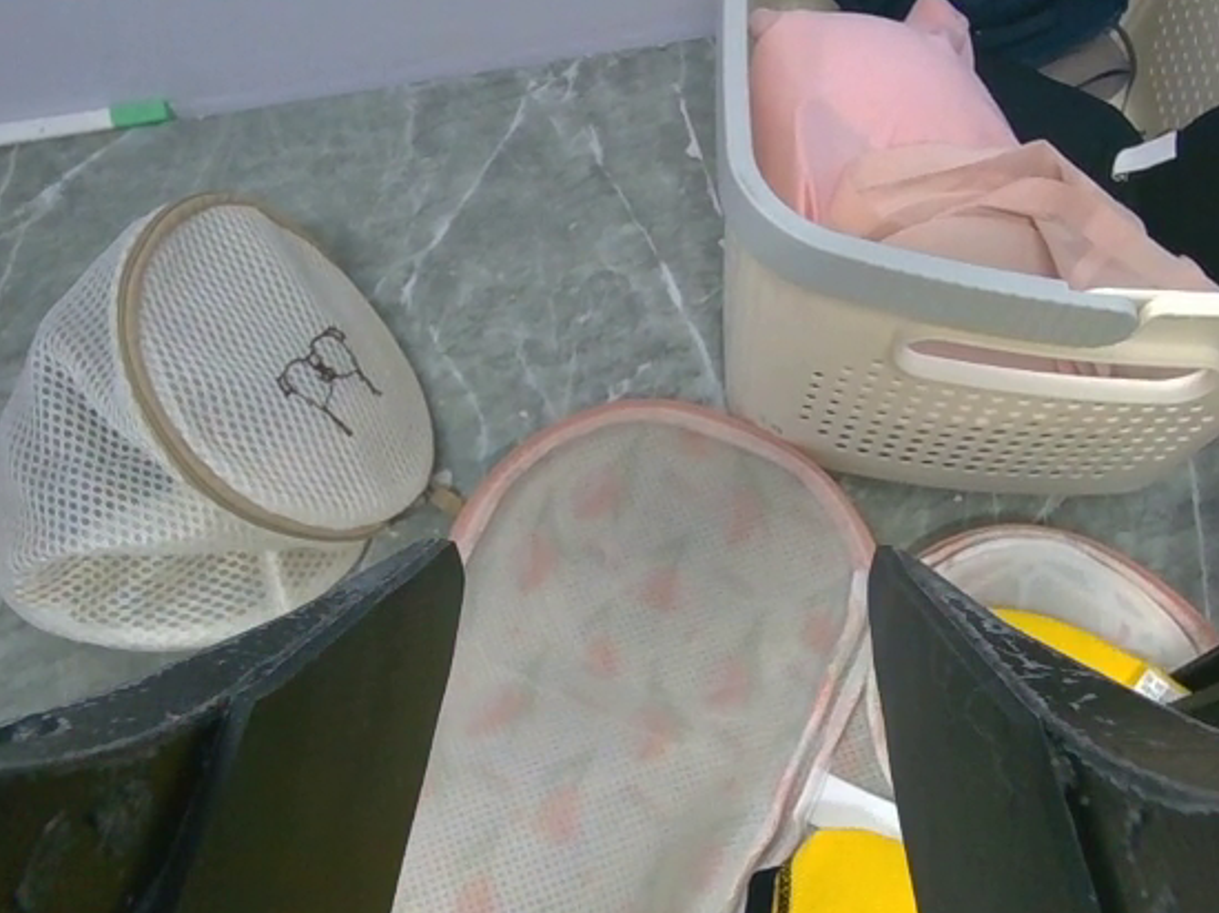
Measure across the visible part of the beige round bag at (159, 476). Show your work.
True size ≈ 19.5 cm
Edges: (23, 613), (352, 284)
Size in pixels = √((352 − 23)² + (613 − 284)²) = 465 px
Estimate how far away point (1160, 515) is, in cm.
48.8
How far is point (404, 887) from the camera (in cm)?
34.9
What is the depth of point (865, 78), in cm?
41.6
